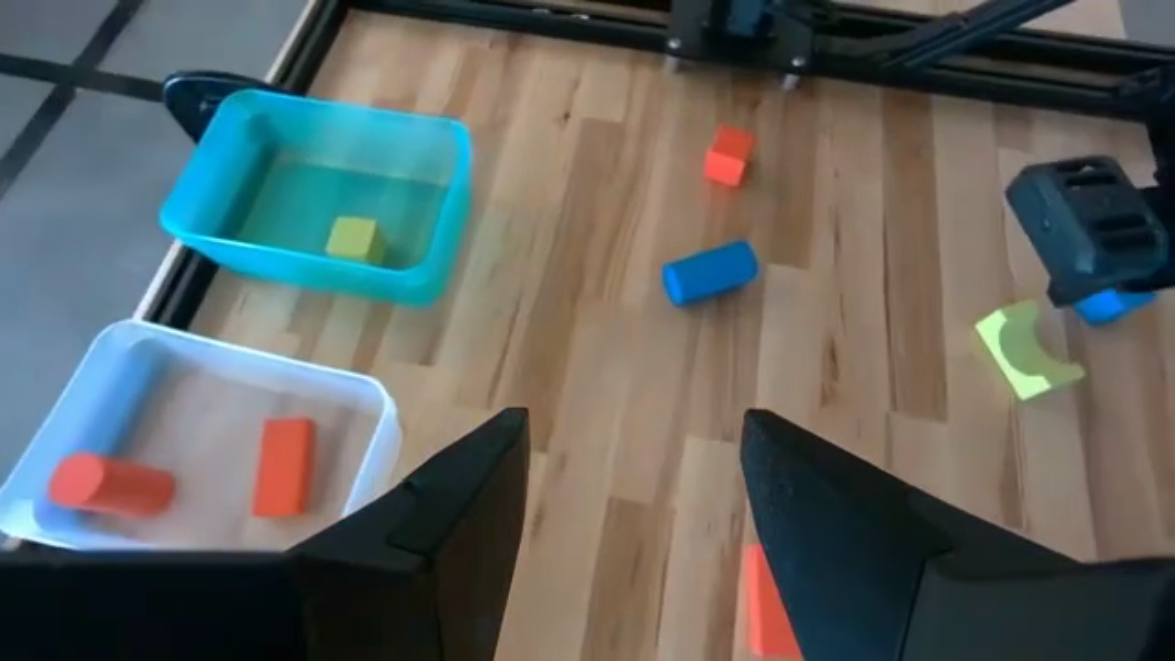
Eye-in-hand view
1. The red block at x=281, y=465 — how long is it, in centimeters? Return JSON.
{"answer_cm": 6.0}
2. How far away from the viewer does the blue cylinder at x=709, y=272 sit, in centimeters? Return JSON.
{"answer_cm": 41.6}
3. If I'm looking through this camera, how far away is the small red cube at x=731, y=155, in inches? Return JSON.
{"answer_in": 17.8}
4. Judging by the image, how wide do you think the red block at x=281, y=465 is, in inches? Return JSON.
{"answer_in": 1.2}
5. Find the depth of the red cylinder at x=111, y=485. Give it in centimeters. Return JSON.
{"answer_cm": 32.9}
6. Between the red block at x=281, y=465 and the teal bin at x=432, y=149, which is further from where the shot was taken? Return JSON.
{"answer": "teal bin"}
